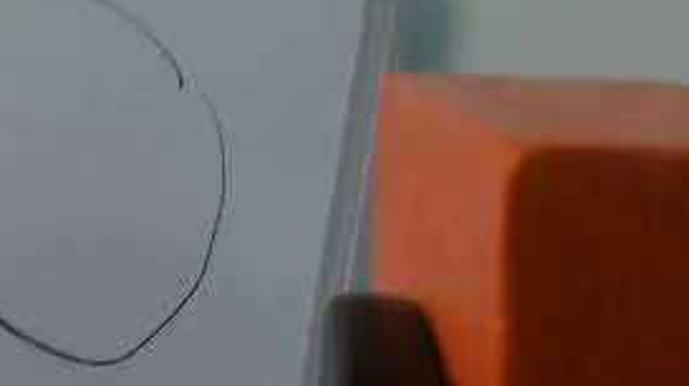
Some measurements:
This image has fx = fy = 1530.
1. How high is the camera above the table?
It's 478 millimetres up.
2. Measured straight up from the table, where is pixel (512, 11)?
It's 0 millimetres up.
